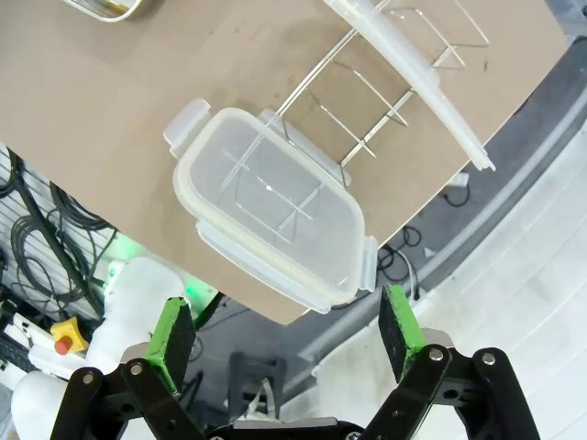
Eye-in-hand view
From this vantage point, how far off is the spot at pixel (544,367)? Use inches.
About 33.6 inches from the camera.

At what distance from the camera does the spot at pixel (193,384) appear? Use inches.
Somewhere near 75.4 inches.

What's the depth to the spot at pixel (526,94)? Use inches.
12.6 inches, roughly.

From the spot at pixel (544,367), how far is the spot at pixel (526,94)? Use inches.
They're about 40.5 inches apart.

What's the camera depth reading for the spot at pixel (337,44)? Use inches.
The depth is 11.9 inches.

